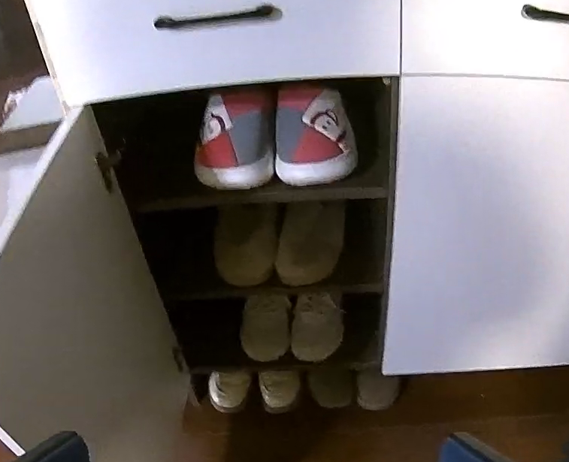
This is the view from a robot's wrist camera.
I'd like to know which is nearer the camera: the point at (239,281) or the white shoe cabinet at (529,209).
the white shoe cabinet at (529,209)
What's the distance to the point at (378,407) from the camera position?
approximately 108.2cm
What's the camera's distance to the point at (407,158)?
approximately 71.0cm
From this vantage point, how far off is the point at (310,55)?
approximately 62.8cm
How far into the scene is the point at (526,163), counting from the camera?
approximately 69.2cm
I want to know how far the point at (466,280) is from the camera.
approximately 84.4cm
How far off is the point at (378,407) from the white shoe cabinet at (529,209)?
approximately 54.2cm
